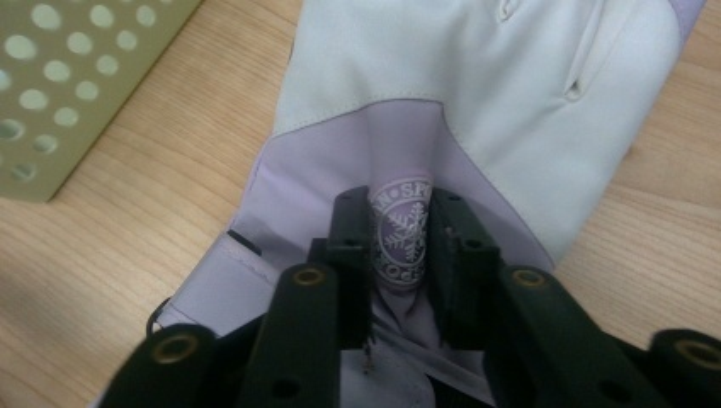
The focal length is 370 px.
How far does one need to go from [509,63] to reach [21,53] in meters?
0.174

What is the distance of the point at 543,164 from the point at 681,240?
0.081 metres

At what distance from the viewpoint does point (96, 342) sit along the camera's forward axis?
0.163 m

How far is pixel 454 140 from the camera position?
107 mm

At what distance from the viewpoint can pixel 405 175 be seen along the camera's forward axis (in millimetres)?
90

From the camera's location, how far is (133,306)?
6.49 inches

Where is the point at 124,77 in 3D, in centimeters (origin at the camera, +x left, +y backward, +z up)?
(11.6, -18.1, 6.2)

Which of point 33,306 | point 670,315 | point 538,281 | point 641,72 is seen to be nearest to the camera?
point 538,281

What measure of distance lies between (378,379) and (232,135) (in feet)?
0.463

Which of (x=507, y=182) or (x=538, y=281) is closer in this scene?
(x=538, y=281)

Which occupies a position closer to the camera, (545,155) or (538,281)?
(538,281)

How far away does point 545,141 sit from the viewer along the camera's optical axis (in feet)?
0.377

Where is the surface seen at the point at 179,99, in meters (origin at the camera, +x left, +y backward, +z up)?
(0.092, -0.188, 0.053)

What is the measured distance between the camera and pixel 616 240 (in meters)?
0.149

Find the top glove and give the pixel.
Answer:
(442, 77)

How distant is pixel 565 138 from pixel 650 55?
1.28 inches

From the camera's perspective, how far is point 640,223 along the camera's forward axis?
15.0 cm

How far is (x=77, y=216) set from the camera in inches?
7.00
